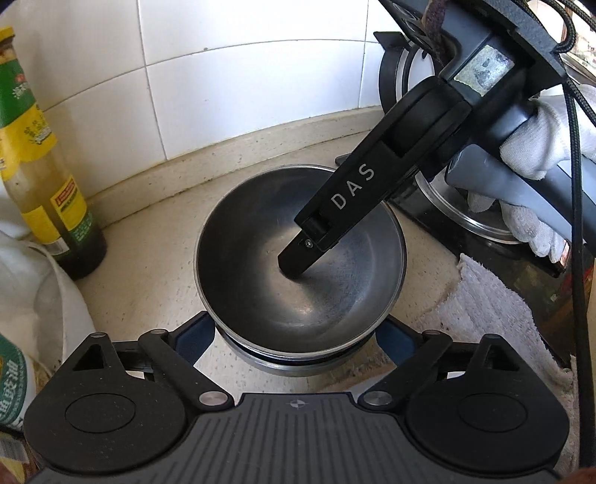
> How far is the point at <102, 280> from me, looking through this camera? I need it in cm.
Approx. 23.8 centimeters
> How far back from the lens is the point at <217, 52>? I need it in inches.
Approx. 10.0 inches
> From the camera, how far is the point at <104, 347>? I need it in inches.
Approx. 2.9 inches
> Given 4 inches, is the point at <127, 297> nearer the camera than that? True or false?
False
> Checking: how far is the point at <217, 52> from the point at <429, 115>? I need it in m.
Approx. 0.282 meters
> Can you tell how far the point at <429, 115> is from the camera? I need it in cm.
Approx. 8.3 centimeters
